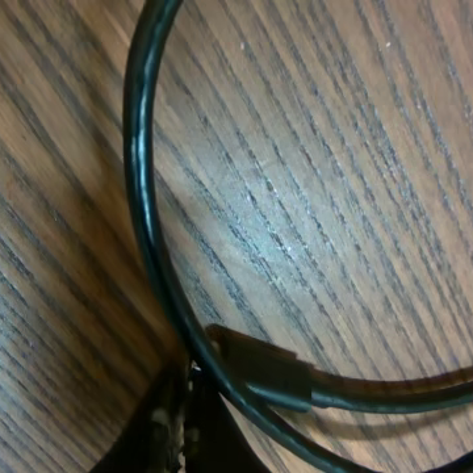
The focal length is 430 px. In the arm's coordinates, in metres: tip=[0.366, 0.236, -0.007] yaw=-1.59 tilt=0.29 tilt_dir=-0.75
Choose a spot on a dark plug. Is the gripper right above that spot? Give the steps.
Dark plug: pixel (262, 376)
Going straight down, the gripper lands at: (179, 380)
Error right in the picture ≈ 0.018 m
Error up in the picture ≈ 0.002 m
Picture right, in the arm's axes = (cos(yaw), sin(yaw)) = (cos(-1.59), sin(-1.59)) = (-0.019, -1.000)
Picture up, in the arm's axes = (-sin(yaw), cos(yaw)) = (1.000, -0.019)
Move = error right * picture right + error up * picture up = 0.018 * (-0.019, -1.000) + 0.002 * (1.000, -0.019) = (0.002, -0.018) m
New position = tip + move = (0.366, 0.236) + (0.002, -0.018) = (0.368, 0.218) m
Distance to move = sqrt(0.002^2 + (-0.018)^2) = 0.018 m
Lined up (within 0.02 m)? 0.018 < 0.02, so yes
